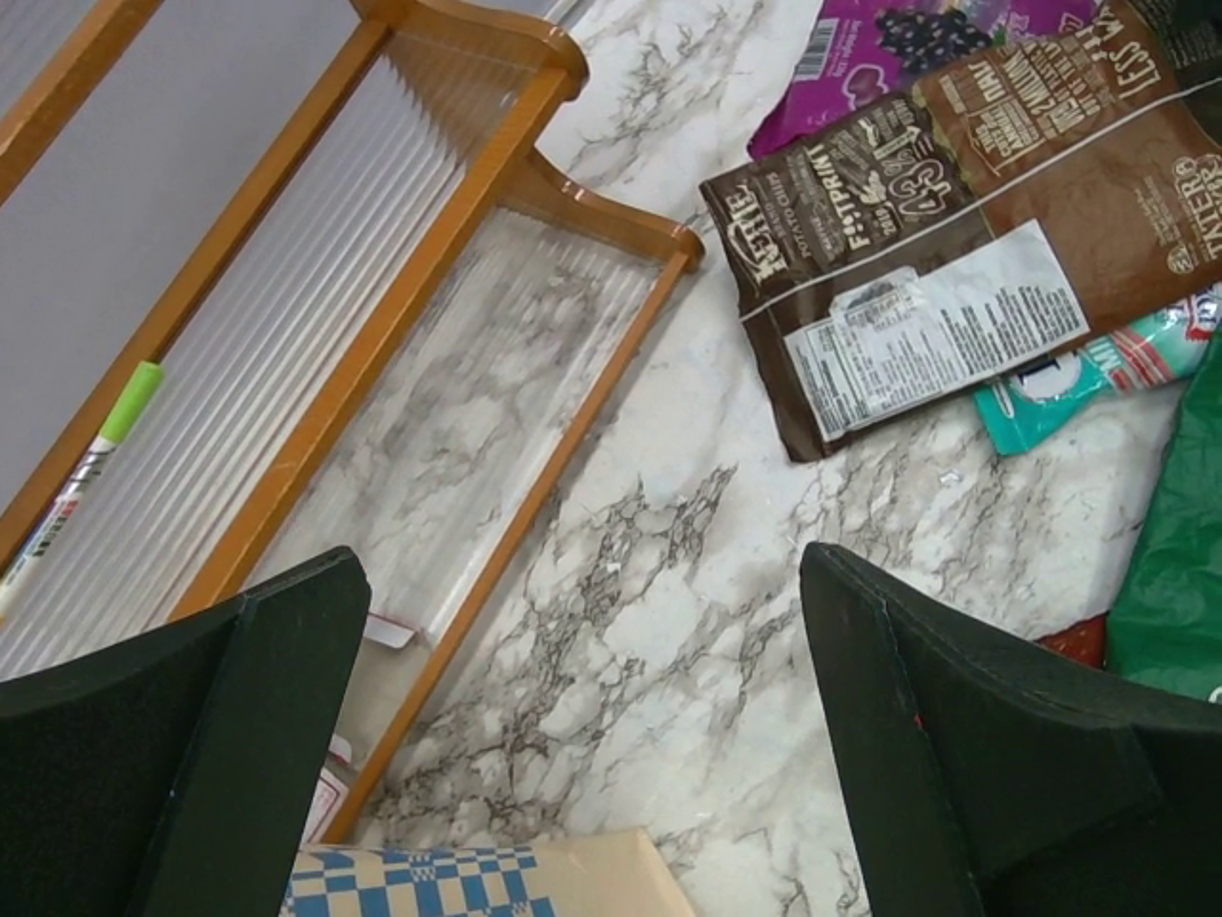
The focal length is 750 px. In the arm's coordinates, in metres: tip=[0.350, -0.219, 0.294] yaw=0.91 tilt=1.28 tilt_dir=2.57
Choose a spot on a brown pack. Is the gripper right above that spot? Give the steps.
Brown pack: pixel (1012, 209)
Spot straight below the gripper: (745, 696)
Error right in the image ≈ 0.158 m
Error up in the image ≈ 0.222 m
Image right, in the arm's axes = (cos(yaw), sin(yaw)) = (cos(0.91), sin(0.91)) = (0.614, 0.790)
Image up, in the arm's axes = (-sin(yaw), cos(yaw)) = (-0.790, 0.614)
Move = error right · image right + error up · image up = 0.158 · (0.614, 0.790) + 0.222 · (-0.790, 0.614) = (-0.078, 0.261) m
Target = tip + move = (0.350, -0.219) + (-0.078, 0.261) = (0.272, 0.042) m
Length of the move = √((-0.078)² + 0.261²) = 0.272 m
Lined up (within 0.02 m)? 0.272 ≥ 0.02, so no
